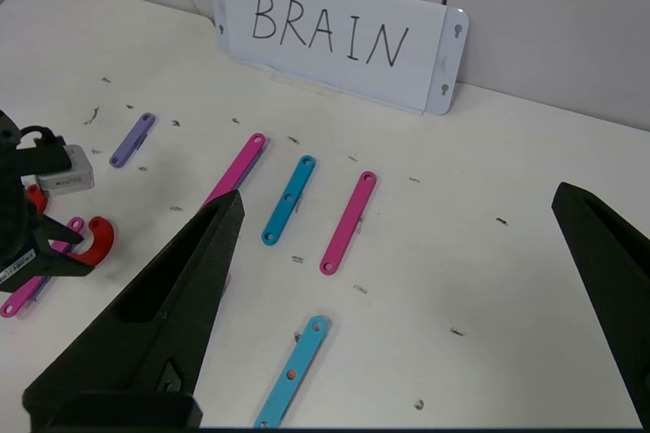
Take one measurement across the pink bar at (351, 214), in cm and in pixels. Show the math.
True span ≈ 13.0 cm
Opposite edges: (325, 274), (371, 171)
Span in pixels = √((371 - 325)² + (274 - 171)²) = 113 px
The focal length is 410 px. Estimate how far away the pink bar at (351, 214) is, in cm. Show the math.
Distance = focal length × true span / span in pixels = 410 × 13.0 / 113 = 47.2 cm
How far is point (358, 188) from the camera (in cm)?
46.0
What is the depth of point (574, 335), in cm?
37.6
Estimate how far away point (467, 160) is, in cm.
46.6
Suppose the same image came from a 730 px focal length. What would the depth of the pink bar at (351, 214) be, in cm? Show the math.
Distance = focal length × true span / span in pixels = 730 × 13.0 / 113 = 84.0 cm
